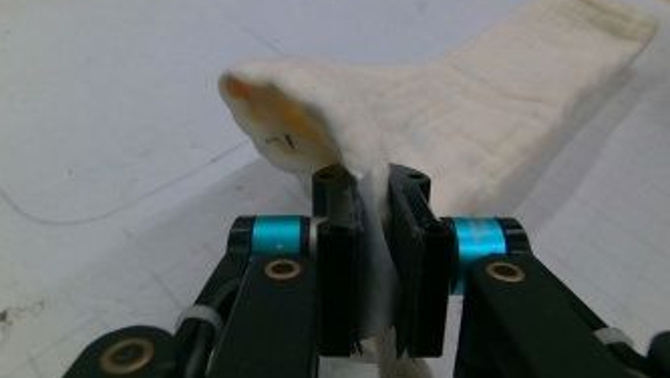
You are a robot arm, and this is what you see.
(1) Would you say point [654, 53] is behind the cloth @ [459, 111], depth-wise, from the camera's view?
(1) Yes
(2) No
Solution: (1) Yes
(2) Let me know the depth of point [483, 115].
(1) 56 mm
(2) 207 mm
(3) 108 mm
Solution: (2) 207 mm
(3) Quick one: point [67, 222] nearer the lens than point [298, 87]?
(1) No
(2) Yes
Solution: (1) No
(4) Distance from camera to point [220, 67]: does it exceed 100 mm?
(1) No
(2) Yes
Solution: (2) Yes
(5) Is the separation between point [143, 316] and the camera under 100 mm?
(1) No
(2) Yes
Solution: (1) No
(6) How far does point [93, 123] lie from the point of view of this shot?
(1) 292 mm
(2) 187 mm
(3) 120 mm
Solution: (2) 187 mm
(7) Let me check the distance from point [483, 115] to the cloth @ [459, 111]. Measure in mm.
Solution: 11 mm
